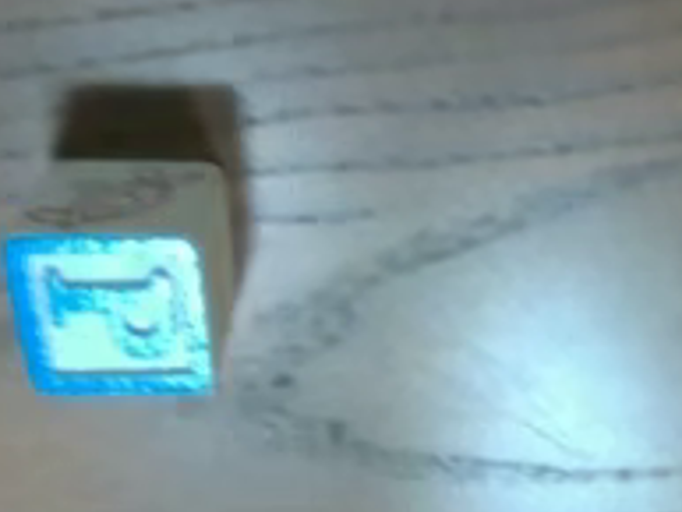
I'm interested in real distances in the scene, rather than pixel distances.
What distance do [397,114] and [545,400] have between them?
6.7 centimetres

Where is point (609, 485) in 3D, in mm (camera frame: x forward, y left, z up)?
(240, -58, -49)

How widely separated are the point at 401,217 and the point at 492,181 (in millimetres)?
18

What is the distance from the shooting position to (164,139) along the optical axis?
8.34 inches

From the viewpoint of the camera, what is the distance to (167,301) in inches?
7.50

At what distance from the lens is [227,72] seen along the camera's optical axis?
206mm

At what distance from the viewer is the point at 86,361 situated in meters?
0.197

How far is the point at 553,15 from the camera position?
19.7 centimetres

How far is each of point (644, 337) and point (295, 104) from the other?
81 mm

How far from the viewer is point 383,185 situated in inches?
8.37

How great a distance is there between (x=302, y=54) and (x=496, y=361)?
7.0 centimetres

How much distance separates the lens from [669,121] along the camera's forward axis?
204mm

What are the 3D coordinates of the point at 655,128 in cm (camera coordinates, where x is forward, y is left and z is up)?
(20.5, -5.7, 2.3)

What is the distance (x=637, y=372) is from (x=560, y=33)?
7.1cm

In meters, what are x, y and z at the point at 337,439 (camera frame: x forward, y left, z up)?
(0.238, 0.000, -0.038)

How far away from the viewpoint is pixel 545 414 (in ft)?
0.763

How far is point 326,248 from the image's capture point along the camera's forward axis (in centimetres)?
21.9
